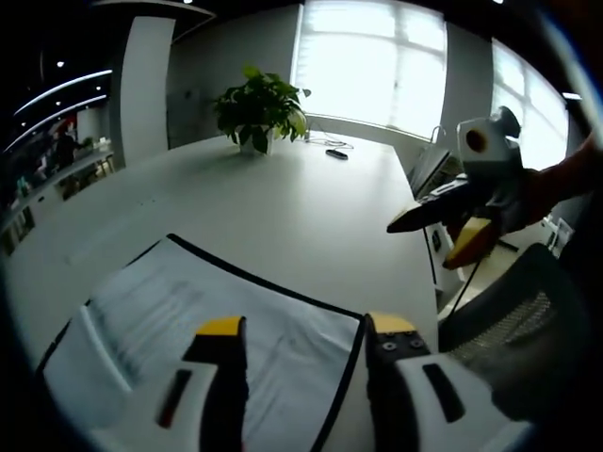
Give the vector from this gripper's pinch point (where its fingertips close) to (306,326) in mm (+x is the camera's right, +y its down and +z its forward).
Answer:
(-2, 37, 57)

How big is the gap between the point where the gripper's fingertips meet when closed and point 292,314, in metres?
0.08

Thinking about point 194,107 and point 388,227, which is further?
point 194,107

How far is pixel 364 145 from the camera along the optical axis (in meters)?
1.24

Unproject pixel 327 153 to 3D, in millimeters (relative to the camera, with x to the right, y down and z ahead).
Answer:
(101, -319, 836)

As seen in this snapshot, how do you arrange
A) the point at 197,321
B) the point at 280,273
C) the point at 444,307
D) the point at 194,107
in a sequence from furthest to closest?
1. the point at 194,107
2. the point at 444,307
3. the point at 280,273
4. the point at 197,321

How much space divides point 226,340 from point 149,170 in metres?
0.78

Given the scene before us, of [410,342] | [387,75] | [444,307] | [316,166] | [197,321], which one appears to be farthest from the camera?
[387,75]

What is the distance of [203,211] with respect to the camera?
34.7 cm

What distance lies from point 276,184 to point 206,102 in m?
2.90

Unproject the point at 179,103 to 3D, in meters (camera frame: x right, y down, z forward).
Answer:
(-2.030, -1.990, 2.272)

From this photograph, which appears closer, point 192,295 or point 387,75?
point 192,295

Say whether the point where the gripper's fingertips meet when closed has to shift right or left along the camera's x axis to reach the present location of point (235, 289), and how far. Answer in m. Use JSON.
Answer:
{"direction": "left", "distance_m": 0.081}

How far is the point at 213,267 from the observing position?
227mm

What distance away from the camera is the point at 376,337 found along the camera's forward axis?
7.8cm

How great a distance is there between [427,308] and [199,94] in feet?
11.01

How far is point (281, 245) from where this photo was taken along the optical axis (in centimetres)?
28.7

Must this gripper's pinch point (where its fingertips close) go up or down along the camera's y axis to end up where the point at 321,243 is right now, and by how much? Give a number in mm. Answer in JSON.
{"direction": "up", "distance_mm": 32}

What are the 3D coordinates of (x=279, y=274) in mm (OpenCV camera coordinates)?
(-31, 60, 238)

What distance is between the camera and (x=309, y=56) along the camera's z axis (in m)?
1.72

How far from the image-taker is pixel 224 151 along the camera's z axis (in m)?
0.79

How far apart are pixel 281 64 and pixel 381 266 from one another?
8.581 feet

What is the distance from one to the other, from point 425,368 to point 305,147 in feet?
3.25

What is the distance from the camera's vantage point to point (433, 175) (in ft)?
2.11

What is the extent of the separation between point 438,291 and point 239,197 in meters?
0.47

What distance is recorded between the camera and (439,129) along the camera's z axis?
5.132 feet

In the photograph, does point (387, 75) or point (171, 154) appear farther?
point (387, 75)
